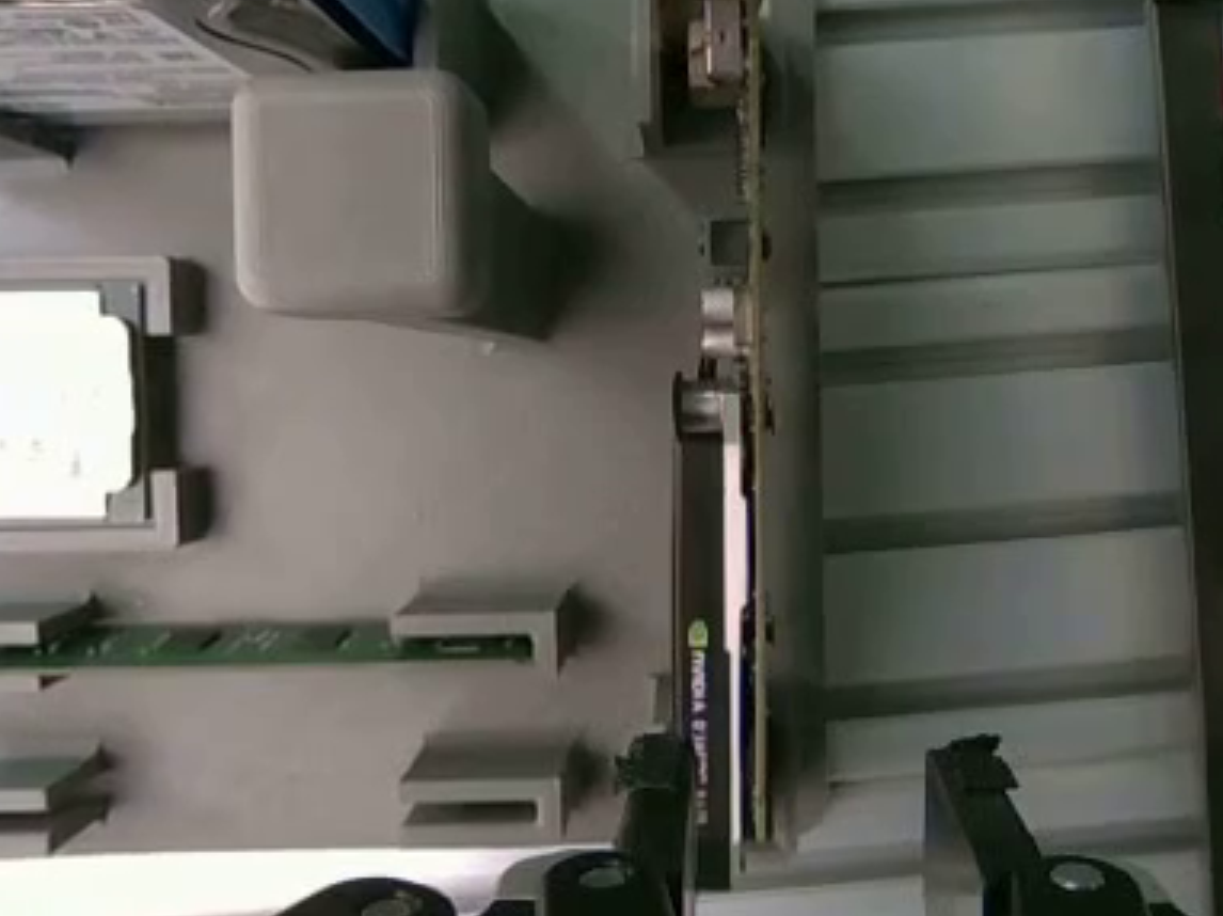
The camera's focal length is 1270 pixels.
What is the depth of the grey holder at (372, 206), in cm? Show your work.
True span ~ 3.0 cm
Opposite edges: (396, 72), (396, 321)
Span in pixels = 321 - 72 = 249 px
Distance = focal length * true span / span in pixels = 1270 * 3.0 / 249 = 15.3 cm
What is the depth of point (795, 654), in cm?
29.2
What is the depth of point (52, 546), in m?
0.276
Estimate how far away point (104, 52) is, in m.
0.217
